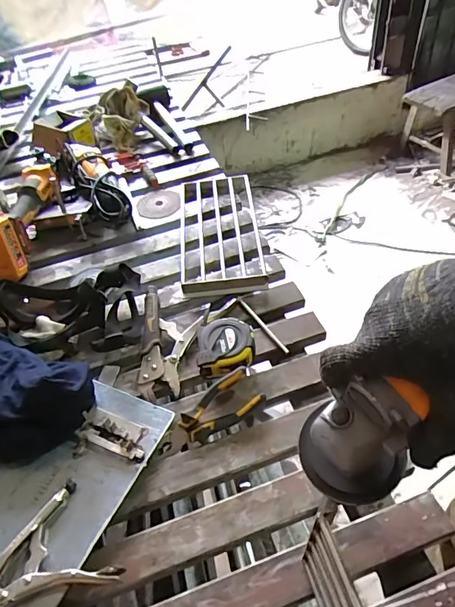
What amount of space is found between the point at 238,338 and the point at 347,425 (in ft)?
0.998

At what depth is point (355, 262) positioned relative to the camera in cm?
200.5

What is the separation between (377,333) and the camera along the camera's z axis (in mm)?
308

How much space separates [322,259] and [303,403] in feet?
4.832

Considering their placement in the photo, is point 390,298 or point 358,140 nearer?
point 390,298

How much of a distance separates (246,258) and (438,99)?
1.797m

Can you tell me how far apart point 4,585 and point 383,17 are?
99.51 inches

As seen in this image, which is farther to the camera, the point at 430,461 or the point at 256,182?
the point at 256,182

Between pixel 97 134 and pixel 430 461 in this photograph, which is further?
pixel 97 134

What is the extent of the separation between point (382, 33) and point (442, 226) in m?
1.023

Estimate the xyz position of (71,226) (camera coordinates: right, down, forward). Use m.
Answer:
(-0.319, -0.158, 0.888)

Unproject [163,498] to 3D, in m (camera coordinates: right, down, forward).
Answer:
(-0.079, 0.240, 0.535)

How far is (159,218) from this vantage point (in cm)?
90.7

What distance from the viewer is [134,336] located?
24.78 inches

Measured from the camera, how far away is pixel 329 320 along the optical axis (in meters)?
1.994

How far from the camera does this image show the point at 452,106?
1.990 metres

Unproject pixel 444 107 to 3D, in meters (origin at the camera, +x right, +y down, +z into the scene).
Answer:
(1.011, -0.912, 2.025)

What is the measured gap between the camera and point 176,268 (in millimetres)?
808

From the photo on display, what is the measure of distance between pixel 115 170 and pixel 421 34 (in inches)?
82.01

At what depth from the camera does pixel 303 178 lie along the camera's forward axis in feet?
7.865

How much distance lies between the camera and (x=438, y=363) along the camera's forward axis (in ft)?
0.946

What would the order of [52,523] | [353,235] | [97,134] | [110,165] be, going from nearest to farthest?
[52,523], [110,165], [97,134], [353,235]

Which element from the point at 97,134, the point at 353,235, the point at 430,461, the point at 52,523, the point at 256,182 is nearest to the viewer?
the point at 430,461
